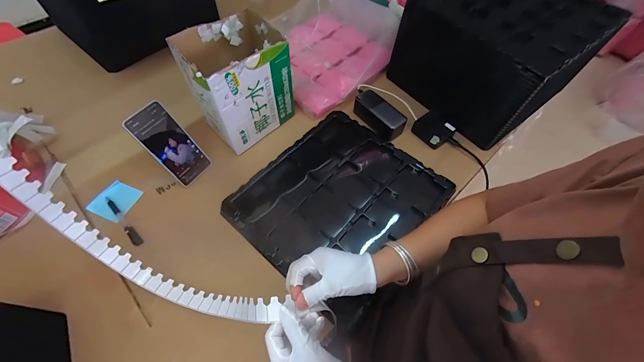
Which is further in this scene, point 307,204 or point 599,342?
point 307,204

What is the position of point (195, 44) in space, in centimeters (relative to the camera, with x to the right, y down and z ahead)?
(-24.5, -26.6, 54.7)

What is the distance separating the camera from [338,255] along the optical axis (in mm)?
392

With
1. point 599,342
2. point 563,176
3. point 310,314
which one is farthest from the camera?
point 310,314

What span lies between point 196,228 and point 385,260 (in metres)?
0.36

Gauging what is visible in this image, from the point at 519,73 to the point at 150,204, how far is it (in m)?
0.76

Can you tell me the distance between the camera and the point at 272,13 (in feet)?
3.50

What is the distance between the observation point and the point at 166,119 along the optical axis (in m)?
0.55

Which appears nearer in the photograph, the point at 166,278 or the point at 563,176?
the point at 563,176

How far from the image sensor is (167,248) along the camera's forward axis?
0.52 m

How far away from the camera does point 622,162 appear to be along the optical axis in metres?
0.24

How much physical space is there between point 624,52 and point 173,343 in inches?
108.38

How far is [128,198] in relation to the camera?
57.6 cm

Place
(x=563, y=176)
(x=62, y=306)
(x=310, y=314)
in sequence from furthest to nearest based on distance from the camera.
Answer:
1. (x=62, y=306)
2. (x=310, y=314)
3. (x=563, y=176)

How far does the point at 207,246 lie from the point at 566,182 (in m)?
0.53

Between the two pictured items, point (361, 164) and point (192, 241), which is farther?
point (361, 164)

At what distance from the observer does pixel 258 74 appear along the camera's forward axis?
539 mm

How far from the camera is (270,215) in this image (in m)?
0.55

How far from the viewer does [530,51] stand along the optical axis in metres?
0.54

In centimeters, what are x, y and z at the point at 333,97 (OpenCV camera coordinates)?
(2.9, -21.4, 71.7)

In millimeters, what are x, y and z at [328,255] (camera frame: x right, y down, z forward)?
(9, 103, 392)

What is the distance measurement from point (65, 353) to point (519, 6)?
3.543 feet

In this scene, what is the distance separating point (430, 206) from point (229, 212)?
405 millimetres
